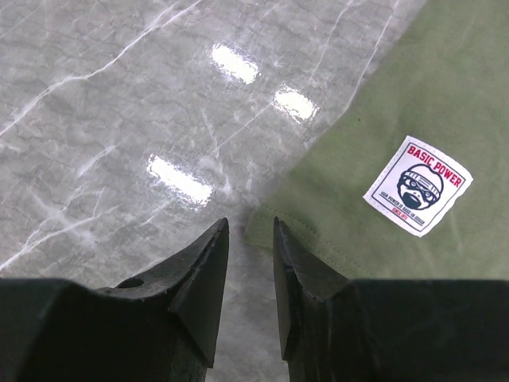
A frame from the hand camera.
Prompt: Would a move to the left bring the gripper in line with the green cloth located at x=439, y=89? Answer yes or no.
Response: no

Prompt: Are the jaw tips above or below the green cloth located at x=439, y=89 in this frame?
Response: below

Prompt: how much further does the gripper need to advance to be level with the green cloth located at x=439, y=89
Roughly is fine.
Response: 0.06 metres

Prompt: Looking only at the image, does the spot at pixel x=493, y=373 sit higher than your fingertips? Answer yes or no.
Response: no

